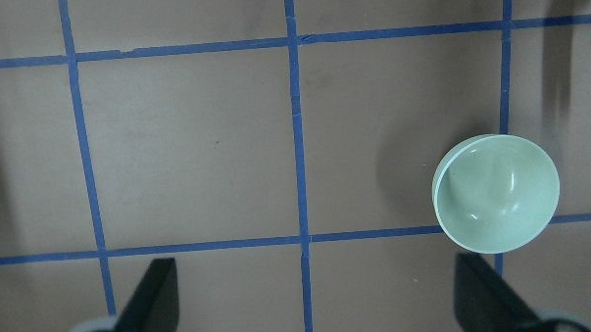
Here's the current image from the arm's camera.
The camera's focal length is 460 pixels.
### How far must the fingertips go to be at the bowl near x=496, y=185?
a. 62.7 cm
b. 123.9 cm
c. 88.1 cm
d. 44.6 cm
d

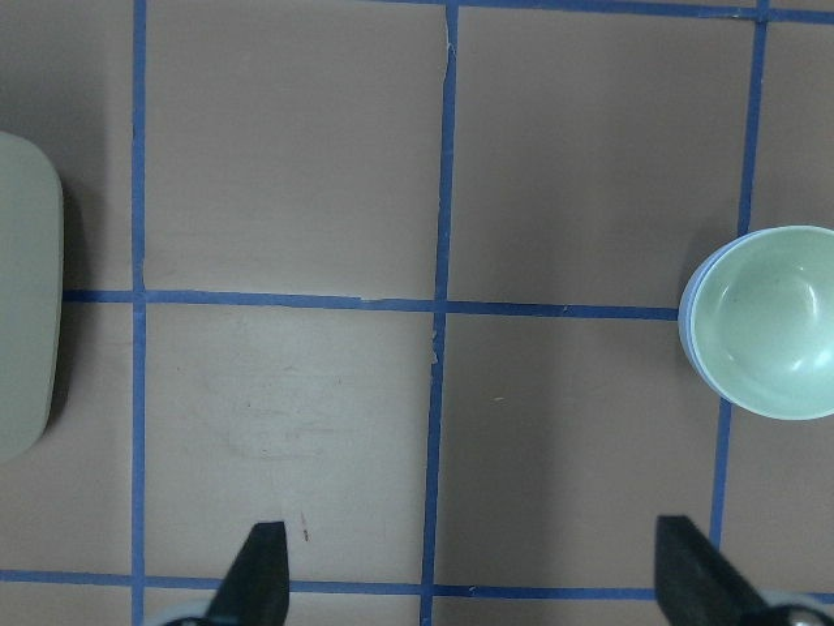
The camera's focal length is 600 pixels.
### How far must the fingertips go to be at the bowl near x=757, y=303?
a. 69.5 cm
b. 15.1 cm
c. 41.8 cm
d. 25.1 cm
c

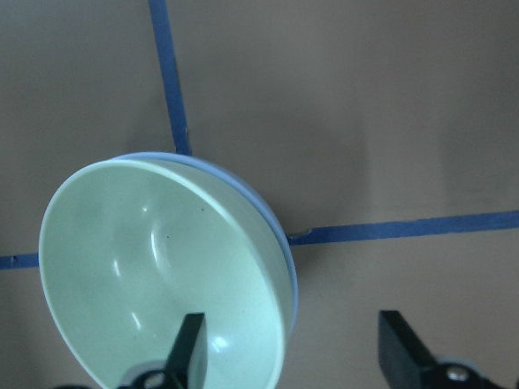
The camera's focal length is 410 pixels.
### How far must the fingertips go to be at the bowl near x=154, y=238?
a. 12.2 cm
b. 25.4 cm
a

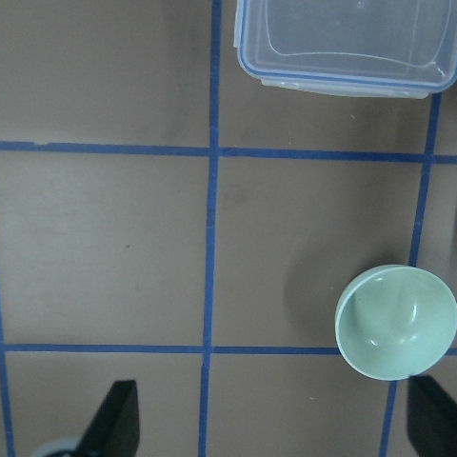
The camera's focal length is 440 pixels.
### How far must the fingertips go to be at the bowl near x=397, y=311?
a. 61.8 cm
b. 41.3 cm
b

